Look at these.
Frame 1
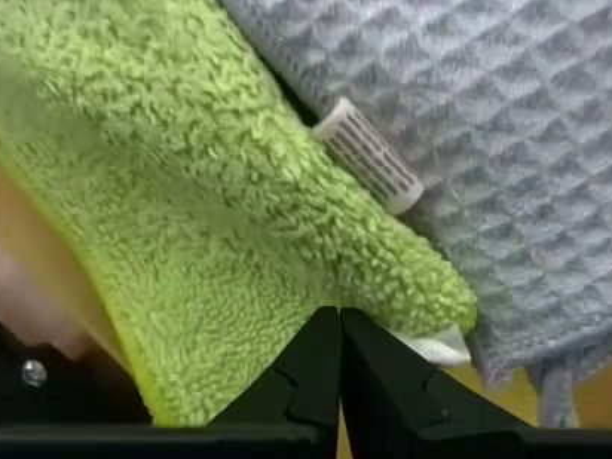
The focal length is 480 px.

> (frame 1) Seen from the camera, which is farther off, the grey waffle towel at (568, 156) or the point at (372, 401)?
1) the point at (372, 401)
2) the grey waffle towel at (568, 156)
2) the grey waffle towel at (568, 156)
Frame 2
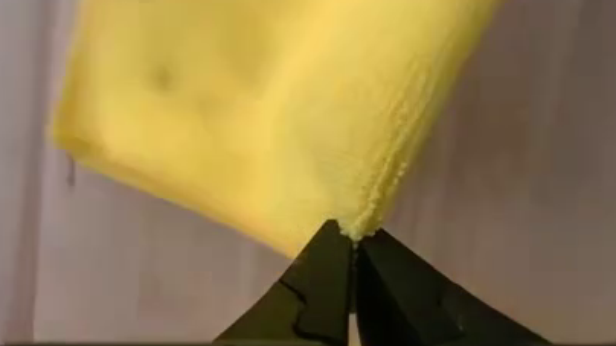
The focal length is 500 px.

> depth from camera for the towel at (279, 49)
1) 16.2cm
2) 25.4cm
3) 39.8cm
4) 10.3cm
1) 16.2cm
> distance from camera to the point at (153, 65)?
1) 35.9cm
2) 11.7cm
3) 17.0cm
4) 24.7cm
3) 17.0cm
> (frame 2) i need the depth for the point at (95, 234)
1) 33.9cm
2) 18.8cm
2) 18.8cm
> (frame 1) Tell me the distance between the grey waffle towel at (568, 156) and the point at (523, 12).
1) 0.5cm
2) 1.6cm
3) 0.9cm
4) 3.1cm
4) 3.1cm
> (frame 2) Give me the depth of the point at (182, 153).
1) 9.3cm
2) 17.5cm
2) 17.5cm
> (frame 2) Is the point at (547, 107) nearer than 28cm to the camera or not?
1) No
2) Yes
2) Yes
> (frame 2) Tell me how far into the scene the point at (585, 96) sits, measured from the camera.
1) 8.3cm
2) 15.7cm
2) 15.7cm
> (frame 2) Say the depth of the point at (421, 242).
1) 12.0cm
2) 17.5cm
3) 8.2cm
2) 17.5cm
